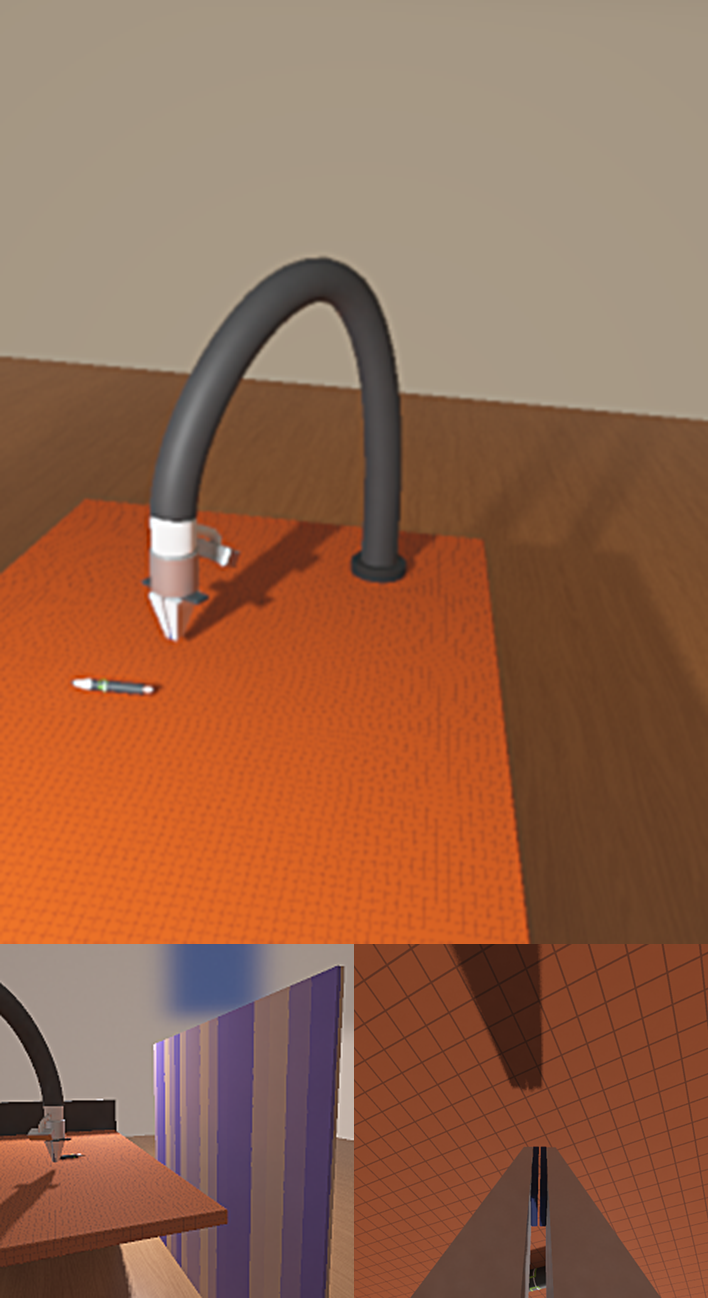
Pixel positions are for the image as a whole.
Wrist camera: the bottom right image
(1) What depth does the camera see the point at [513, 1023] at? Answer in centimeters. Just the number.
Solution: 9.2
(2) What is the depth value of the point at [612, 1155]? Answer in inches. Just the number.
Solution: 4.8
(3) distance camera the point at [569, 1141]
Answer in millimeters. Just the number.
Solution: 119
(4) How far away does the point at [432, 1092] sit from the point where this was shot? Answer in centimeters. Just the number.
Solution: 10.9
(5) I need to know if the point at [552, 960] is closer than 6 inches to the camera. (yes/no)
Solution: Yes.
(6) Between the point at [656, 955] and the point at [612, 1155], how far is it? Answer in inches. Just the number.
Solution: 3.4
